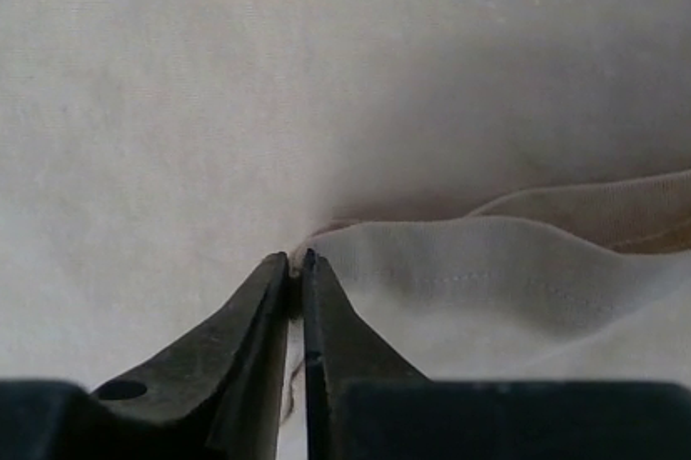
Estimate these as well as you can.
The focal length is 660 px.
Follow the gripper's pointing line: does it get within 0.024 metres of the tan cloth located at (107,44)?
No.

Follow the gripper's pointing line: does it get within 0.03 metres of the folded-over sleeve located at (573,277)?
No.

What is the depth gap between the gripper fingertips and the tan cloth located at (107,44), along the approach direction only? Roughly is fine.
About 4 centimetres.

